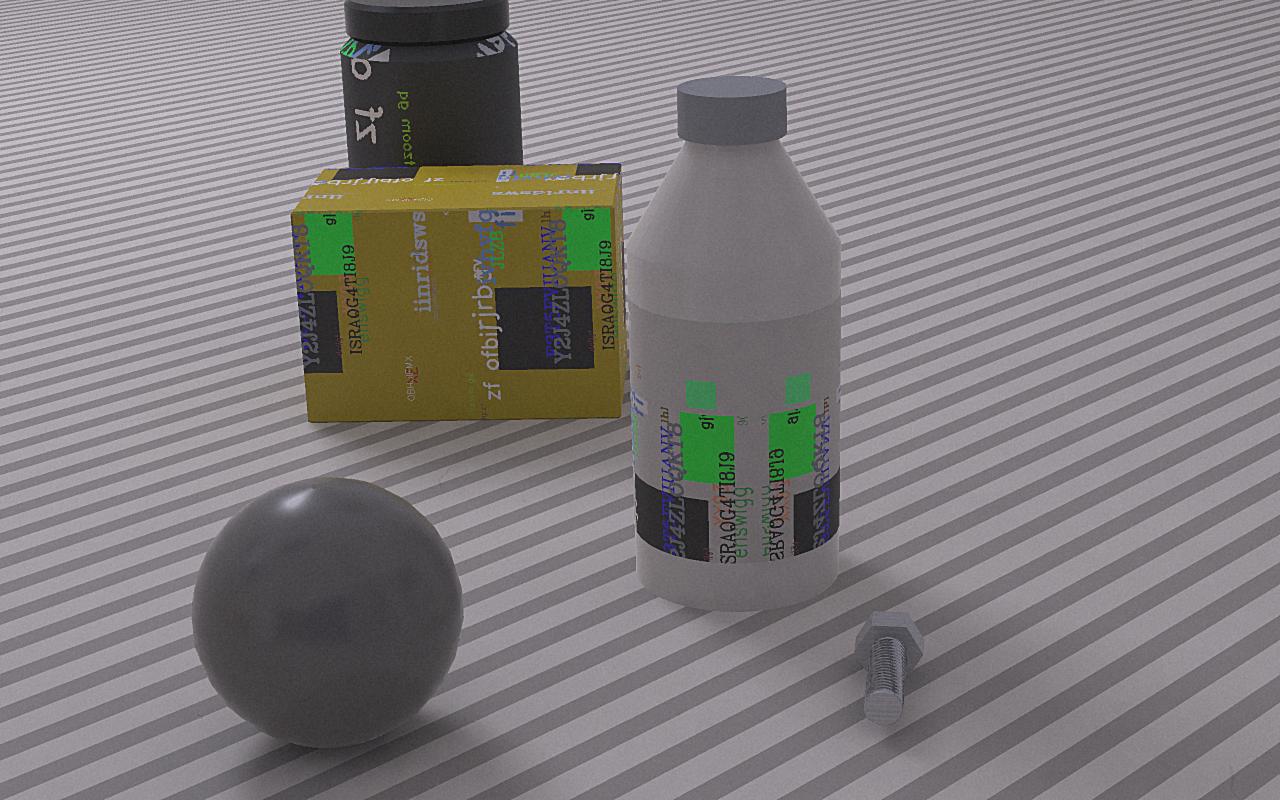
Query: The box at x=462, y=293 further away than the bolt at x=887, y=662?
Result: Yes
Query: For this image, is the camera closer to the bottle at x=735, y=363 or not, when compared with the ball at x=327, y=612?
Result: No
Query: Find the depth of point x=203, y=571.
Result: Somewhere near 501 mm.
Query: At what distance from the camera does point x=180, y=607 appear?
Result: It's about 597 mm away.
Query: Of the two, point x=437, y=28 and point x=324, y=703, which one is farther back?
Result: Point x=437, y=28 is more distant.
